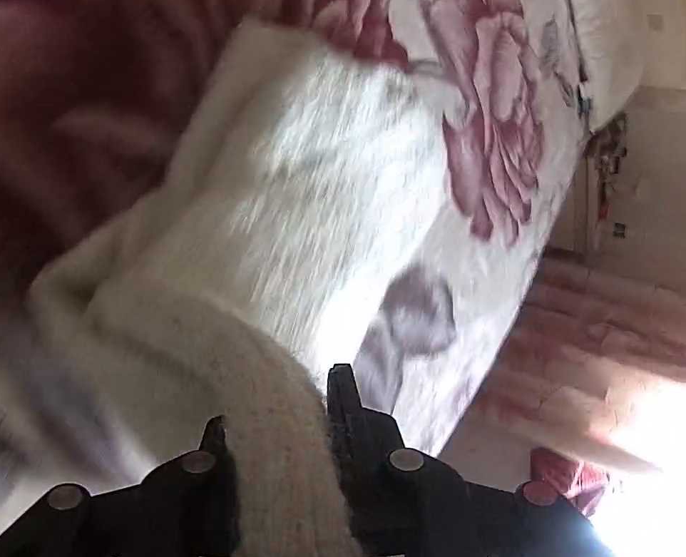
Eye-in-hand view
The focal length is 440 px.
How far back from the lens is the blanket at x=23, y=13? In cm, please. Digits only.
13.7
